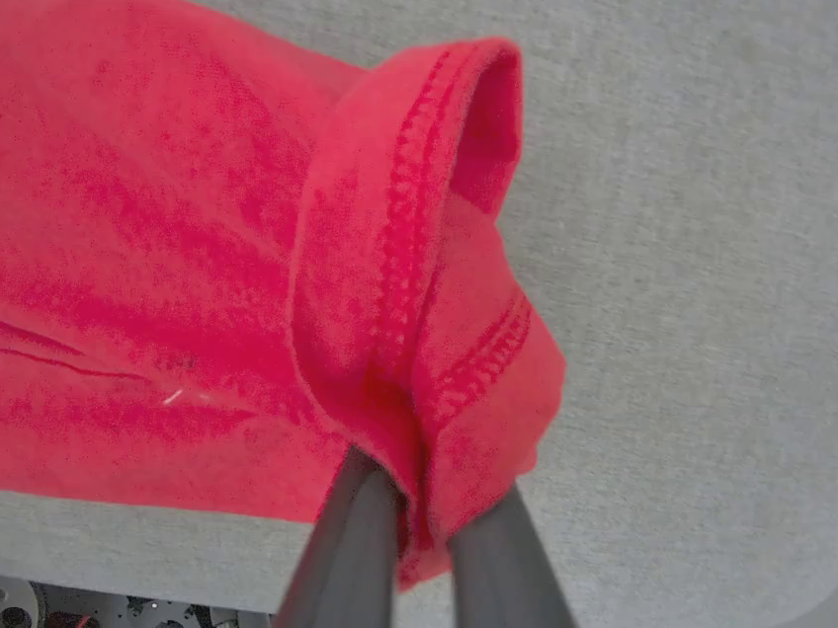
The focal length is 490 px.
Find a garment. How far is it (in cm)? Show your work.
Position in the image: (157, 286)
Opposite edges: (137, 502), (201, 8)
Span in pixels = sqrt((201 - 137)**2 + (502 - 8)**2) = 498 px
Physical span ~ 15.6 cm
Distance = focal length * physical span / span in pixels = 490 * 15.6 / 498 = 15.3 cm
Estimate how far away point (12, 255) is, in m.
0.14
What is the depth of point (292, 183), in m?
0.14
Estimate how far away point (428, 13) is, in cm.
15.0
